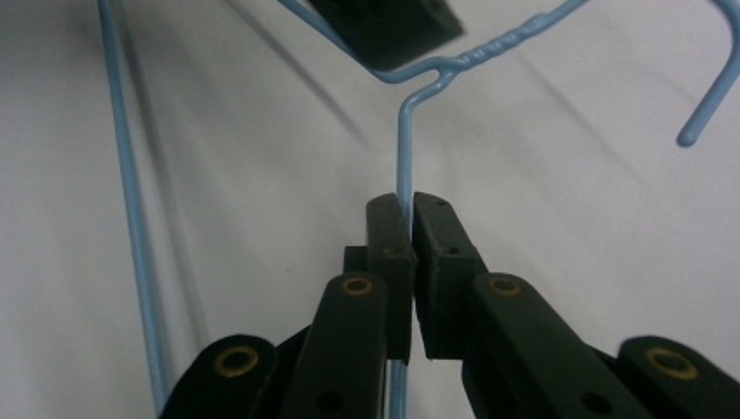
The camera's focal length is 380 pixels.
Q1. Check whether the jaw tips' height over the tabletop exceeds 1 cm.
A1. Yes.

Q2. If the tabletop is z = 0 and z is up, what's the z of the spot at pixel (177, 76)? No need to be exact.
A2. 0 cm.

